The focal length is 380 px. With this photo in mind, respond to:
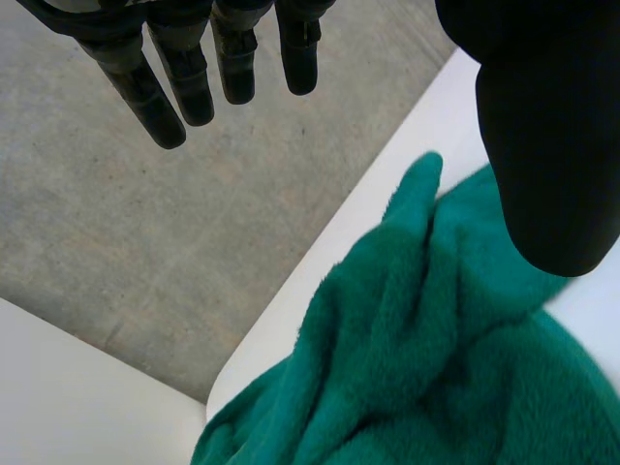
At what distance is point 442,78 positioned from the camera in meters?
0.498

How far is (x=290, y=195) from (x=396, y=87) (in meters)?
0.208

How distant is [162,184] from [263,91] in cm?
16.5

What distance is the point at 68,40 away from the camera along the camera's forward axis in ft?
1.294

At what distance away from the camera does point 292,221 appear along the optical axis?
0.495m

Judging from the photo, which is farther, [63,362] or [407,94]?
[407,94]

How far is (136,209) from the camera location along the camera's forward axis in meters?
0.435

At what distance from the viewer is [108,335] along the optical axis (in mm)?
440

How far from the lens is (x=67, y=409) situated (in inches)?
12.78

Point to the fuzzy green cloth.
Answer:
(417, 357)

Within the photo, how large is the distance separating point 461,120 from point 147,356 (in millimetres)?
441

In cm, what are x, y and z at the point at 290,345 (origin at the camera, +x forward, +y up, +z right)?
(38.2, -11.0, -2.1)

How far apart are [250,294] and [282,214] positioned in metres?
0.110

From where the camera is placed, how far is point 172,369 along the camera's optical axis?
1.536 feet

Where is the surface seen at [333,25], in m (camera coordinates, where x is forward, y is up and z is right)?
(0.477, 0.265, 0.029)

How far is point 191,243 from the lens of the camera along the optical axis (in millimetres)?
459
